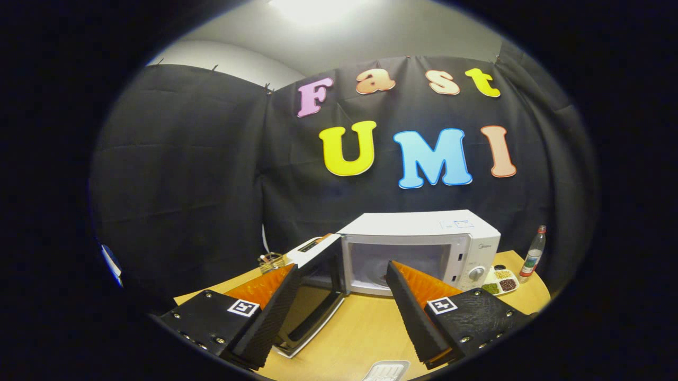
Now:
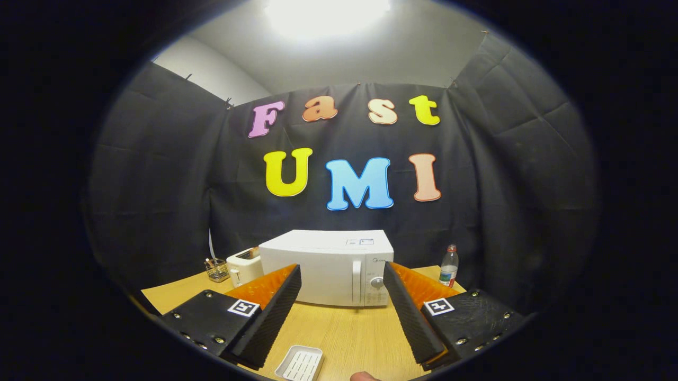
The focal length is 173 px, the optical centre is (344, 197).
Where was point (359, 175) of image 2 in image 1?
[433, 148]
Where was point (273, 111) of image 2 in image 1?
[321, 88]
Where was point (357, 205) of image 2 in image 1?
[433, 182]
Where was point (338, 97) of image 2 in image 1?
[391, 69]
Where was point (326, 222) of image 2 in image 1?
[399, 203]
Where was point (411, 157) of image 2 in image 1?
[483, 129]
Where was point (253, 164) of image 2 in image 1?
[308, 144]
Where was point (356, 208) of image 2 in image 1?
[433, 186]
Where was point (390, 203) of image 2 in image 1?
[468, 179]
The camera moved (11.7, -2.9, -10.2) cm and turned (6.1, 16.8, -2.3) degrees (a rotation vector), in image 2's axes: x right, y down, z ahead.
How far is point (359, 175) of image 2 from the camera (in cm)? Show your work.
Match in image 1: (433, 148)
Lens distortion: too large to triangulate
Depth by eye ~ 90.9 cm
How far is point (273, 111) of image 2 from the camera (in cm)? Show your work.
Match in image 1: (321, 88)
Lens distortion: too large to triangulate
Depth by eye ~ 105.3 cm
